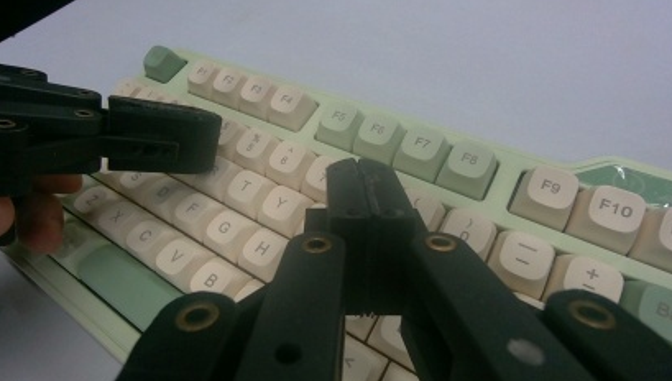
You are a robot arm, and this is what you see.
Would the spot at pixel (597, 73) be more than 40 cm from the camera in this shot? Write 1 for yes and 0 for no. 0
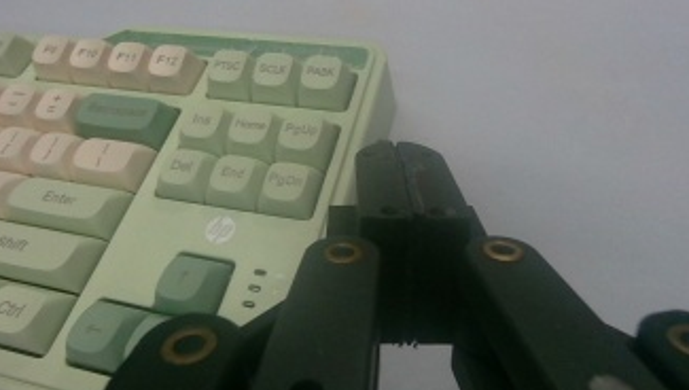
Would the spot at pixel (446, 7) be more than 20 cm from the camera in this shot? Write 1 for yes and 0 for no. 1
